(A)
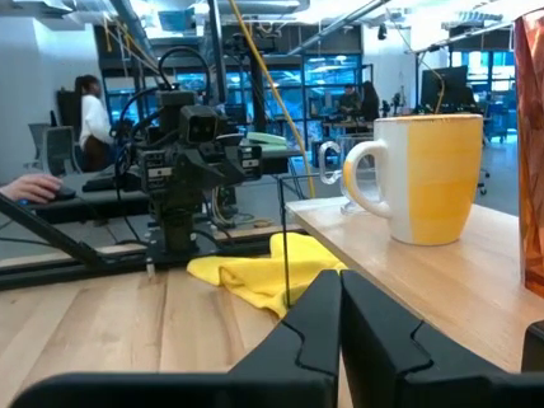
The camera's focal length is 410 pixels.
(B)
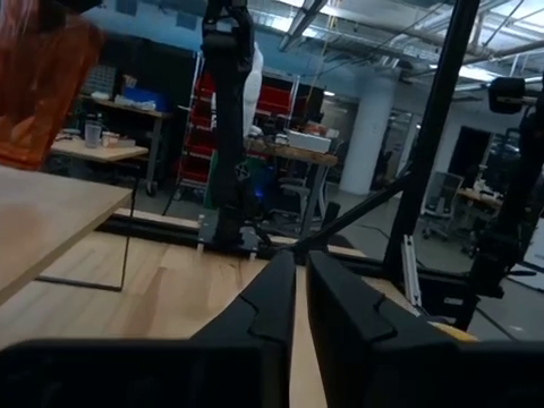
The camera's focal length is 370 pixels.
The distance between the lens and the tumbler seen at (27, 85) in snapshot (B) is thirty-seven centimetres.
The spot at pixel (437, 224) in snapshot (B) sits four hundred seventy centimetres from the camera.
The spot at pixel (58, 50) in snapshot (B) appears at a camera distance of thirty-seven centimetres.
